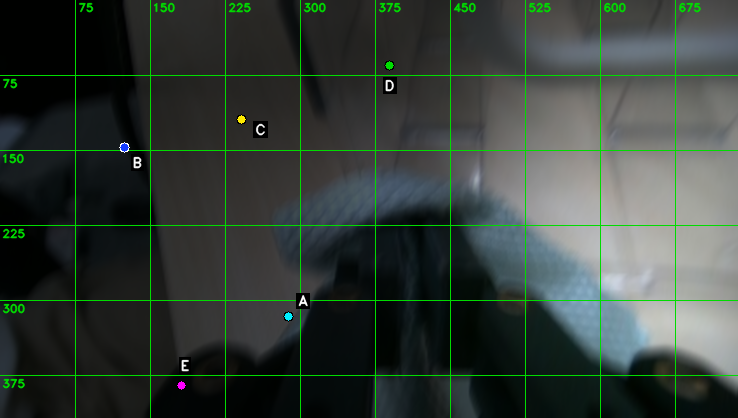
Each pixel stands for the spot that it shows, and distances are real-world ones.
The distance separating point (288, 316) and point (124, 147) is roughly 52.9 inches.
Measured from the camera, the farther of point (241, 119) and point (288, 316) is point (241, 119).
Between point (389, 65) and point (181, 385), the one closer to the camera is point (181, 385).
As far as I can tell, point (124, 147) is 48.3 inches from the camera.
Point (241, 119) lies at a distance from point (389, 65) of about 3.8 inches.
